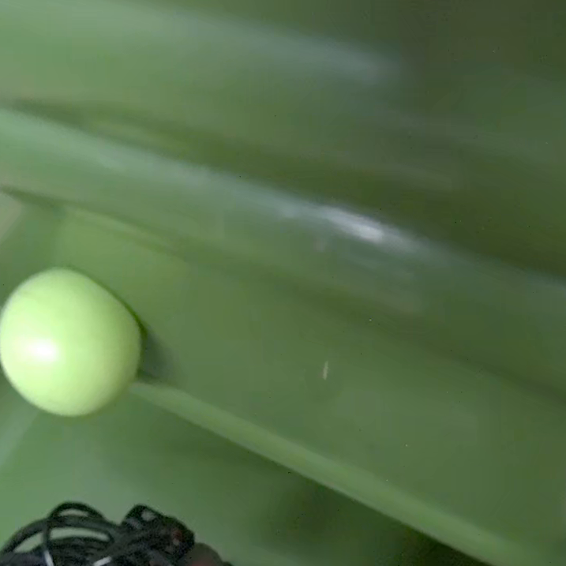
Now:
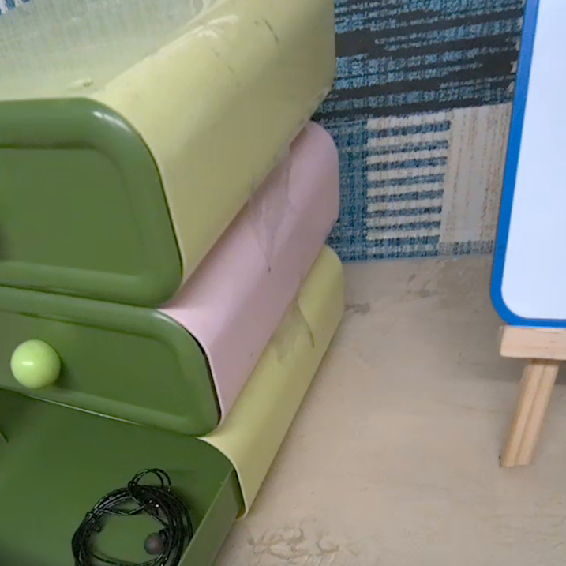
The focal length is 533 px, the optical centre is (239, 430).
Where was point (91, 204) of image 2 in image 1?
out of view
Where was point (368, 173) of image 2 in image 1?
out of view
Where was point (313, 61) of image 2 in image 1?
out of view
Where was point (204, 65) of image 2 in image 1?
out of view
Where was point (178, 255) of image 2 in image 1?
out of view
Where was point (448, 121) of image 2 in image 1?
out of view
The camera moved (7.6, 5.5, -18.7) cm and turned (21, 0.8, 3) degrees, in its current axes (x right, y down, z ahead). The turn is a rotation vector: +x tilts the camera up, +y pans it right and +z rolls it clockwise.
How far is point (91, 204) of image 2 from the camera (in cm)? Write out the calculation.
Match in image 1: out of view, so can't triangulate
Estimated depth ≈ 20.0 cm
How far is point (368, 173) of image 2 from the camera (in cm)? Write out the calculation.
Match in image 1: out of view, so can't triangulate
Estimated depth ≈ 49.9 cm
